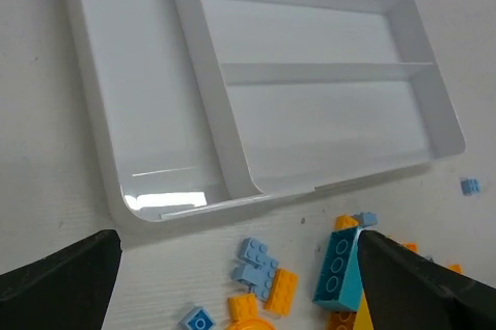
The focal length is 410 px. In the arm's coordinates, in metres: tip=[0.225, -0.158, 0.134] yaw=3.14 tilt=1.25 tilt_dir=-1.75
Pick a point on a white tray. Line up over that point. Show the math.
White tray: at (321, 82)
Where the gripper would land: (152, 277)
Offset right in the image ≈ 0.141 m
Offset up in the image ≈ 0.183 m
Image right, in the arm's axes = (cos(yaw), sin(yaw)) = (cos(3.14), sin(3.14)) = (-1.000, 0.002)
Image up, in the arm's axes = (-sin(yaw), cos(yaw)) = (-0.002, -1.000)
Move = offset right × image right + offset up × image up = 0.141 × (-1.000, 0.002) + 0.183 × (-0.002, -1.000) = (-0.141, -0.183) m
Goal = tip + move = (0.225, -0.158) + (-0.141, -0.183) = (0.084, -0.341) m
Length of the move = √((-0.141)² + (-0.183)²) = 0.231 m
Lined up before moving (within 0.02 m)? 0.231 ≥ 0.02, so no
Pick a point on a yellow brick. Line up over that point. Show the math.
Yellow brick: at (279, 303)
Where the gripper would land: (152, 277)
Offset right in the image ≈ 0.092 m
Offset up in the image ≈ -0.015 m
Image right, in the arm's axes = (cos(yaw), sin(yaw)) = (cos(3.14), sin(3.14)) = (-1.000, 0.002)
Image up, in the arm's axes = (-sin(yaw), cos(yaw)) = (-0.002, -1.000)
Move = offset right × image right + offset up × image up = 0.092 × (-1.000, 0.002) + (-0.015) × (-0.002, -1.000) = (-0.092, 0.015) m
Goal = tip + move = (0.225, -0.158) + (-0.092, 0.015) = (0.133, -0.143) m
Length of the move = √((-0.092)² + 0.015²) = 0.093 m
Lined up before moving (within 0.02 m)? 0.093 ≥ 0.02, so no
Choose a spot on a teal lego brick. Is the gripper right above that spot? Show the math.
Teal lego brick: at (338, 290)
Where the gripper would land: (152, 277)
Offset right in the image ≈ 0.133 m
Offset up in the image ≈ -0.006 m
Image right, in the arm's axes = (cos(yaw), sin(yaw)) = (cos(3.14), sin(3.14)) = (-1.000, 0.002)
Image up, in the arm's axes = (-sin(yaw), cos(yaw)) = (-0.002, -1.000)
Move = offset right × image right + offset up × image up = 0.133 × (-1.000, 0.002) + (-0.006) × (-0.002, -1.000) = (-0.133, 0.006) m
Goal = tip + move = (0.225, -0.158) + (-0.133, 0.006) = (0.092, -0.152) m
Length of the move = √((-0.133)² + 0.006²) = 0.133 m
Lined up (within 0.02 m)? 0.133 ≥ 0.02, so no
